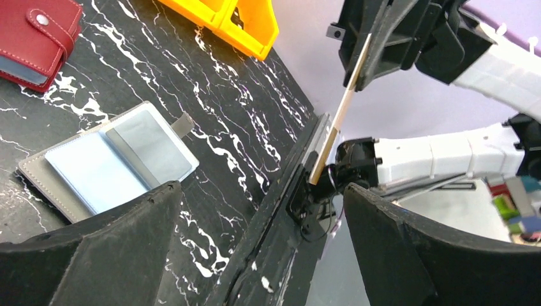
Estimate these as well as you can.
Which is farther from the spot the photo was taken from, pixel 320,215 or the light blue card near 96,172? Use a full sentence. Answer: Of pixel 320,215 and the light blue card near 96,172, the one with the larger depth is pixel 320,215.
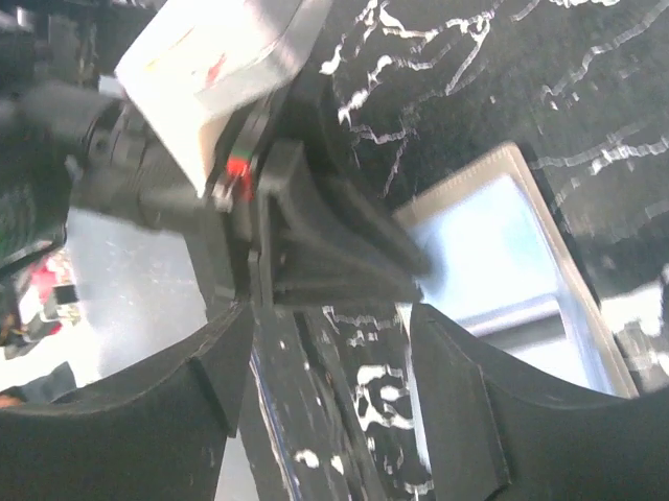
Which is farther from the spot the photo was taken from, pixel 384,415 or pixel 540,324? Use a full sentence. Answer: Of pixel 384,415 and pixel 540,324, the one with the larger depth is pixel 384,415.
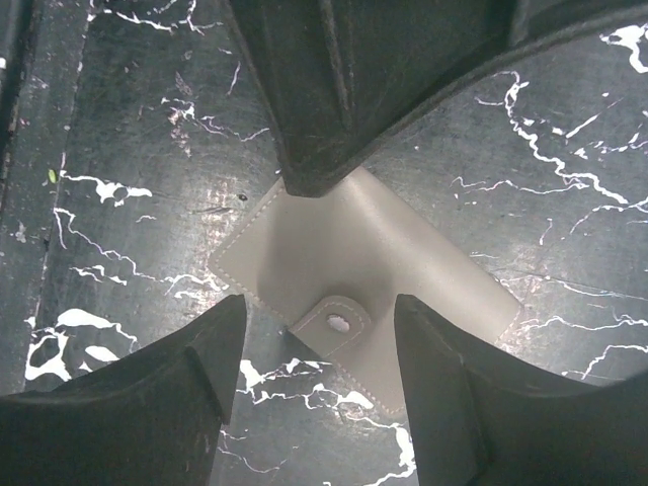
Which is farther from the spot the photo was taken from, pixel 349,149 or the card holder near 371,243? Use a full sentence. Answer: Of pixel 349,149 and the card holder near 371,243, the one with the larger depth is the card holder near 371,243.
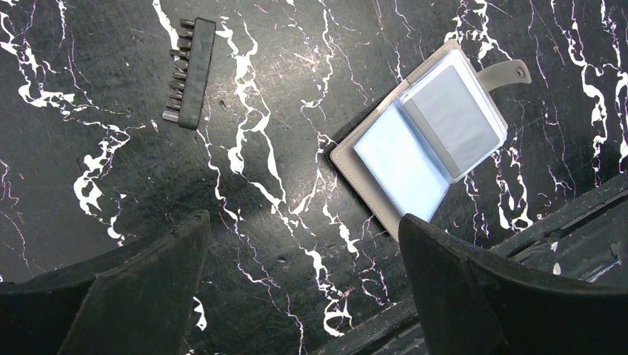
Which is farther from the spot the photo was taken from, the black bit holder near 189,74 or pixel 232,298? Use a full sentence. Answer: Of the black bit holder near 189,74 and pixel 232,298, the one with the larger depth is pixel 232,298.
